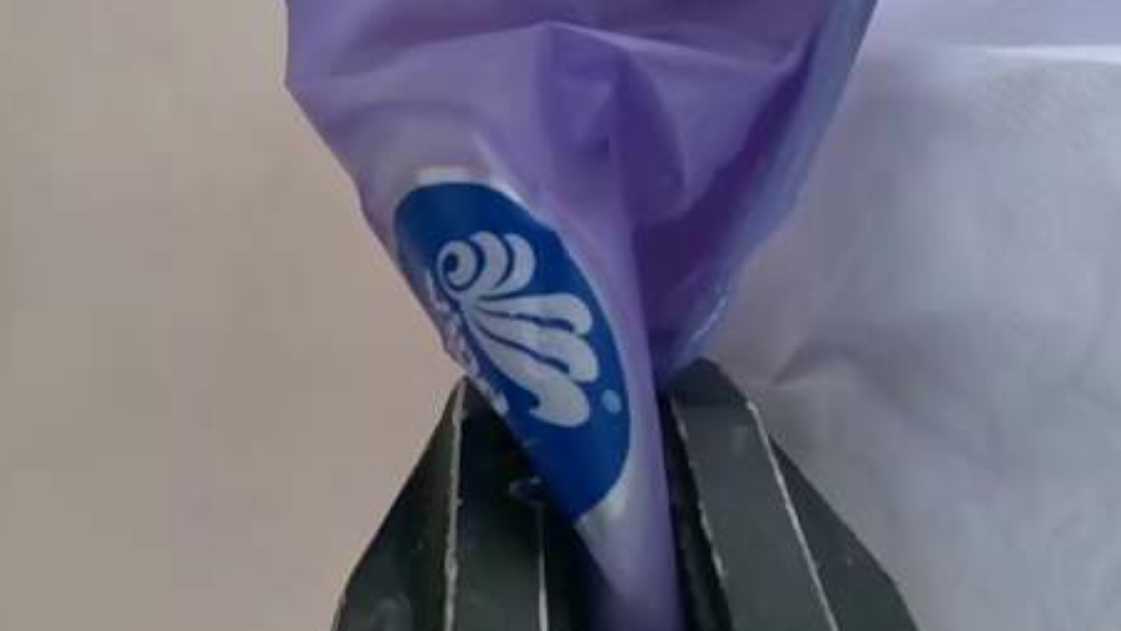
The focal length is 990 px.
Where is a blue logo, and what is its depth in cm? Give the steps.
Position in the image: (515, 309)
Opposite edges: (432, 183), (620, 473)
Span in the image = sqrt((620 - 432)^2 + (473 - 183)^2) = 346 px
True span: about 2.2 cm
Distance = focal length * true span / span in the image = 990 * 2.2 / 346 = 6.3 cm
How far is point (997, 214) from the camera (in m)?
0.089
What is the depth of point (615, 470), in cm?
6.4
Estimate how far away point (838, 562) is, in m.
0.064
